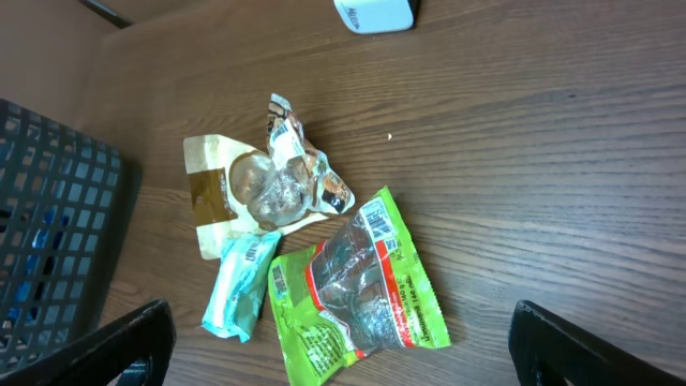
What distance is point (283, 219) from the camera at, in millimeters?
397 millimeters
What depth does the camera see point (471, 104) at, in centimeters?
34.3 centimeters
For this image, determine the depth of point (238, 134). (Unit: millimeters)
513 millimeters
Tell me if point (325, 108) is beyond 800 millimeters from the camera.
Nope
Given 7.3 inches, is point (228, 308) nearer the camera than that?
Nope
